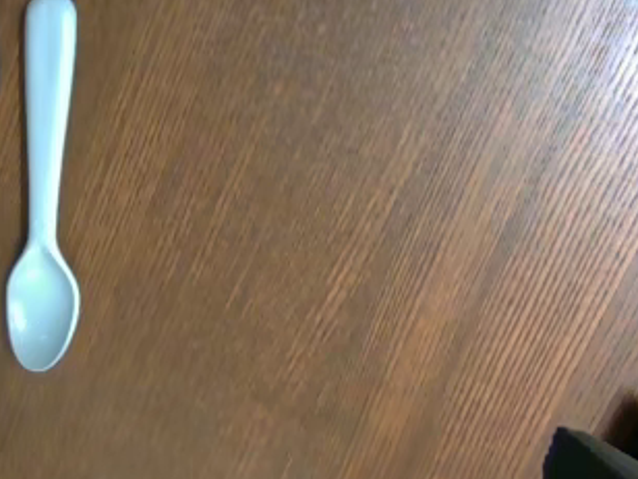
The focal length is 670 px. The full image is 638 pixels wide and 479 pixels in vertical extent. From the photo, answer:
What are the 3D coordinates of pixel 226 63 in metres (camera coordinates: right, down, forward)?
(-0.038, -0.073, 0.274)

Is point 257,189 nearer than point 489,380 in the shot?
Yes

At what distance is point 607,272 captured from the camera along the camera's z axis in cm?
30.0

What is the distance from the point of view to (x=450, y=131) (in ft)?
0.935

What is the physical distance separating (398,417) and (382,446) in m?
0.015

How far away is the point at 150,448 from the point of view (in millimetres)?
302

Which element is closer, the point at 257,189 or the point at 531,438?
the point at 257,189

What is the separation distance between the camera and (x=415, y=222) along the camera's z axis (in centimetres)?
29.1

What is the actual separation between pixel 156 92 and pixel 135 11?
0.112 ft

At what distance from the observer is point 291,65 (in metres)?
0.276

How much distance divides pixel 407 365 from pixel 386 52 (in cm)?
13.1

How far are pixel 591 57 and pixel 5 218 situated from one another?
250 mm

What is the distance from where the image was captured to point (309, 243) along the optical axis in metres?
0.290

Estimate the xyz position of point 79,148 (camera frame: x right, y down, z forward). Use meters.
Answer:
(-0.102, -0.039, 0.276)

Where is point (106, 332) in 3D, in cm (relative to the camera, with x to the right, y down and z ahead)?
(-9.5, 4.2, 29.1)

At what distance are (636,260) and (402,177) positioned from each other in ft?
0.325

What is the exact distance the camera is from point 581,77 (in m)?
0.285

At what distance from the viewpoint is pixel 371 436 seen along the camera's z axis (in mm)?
307

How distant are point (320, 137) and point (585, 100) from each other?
103 mm

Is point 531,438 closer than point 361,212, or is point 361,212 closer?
point 361,212

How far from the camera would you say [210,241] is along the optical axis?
0.287 m
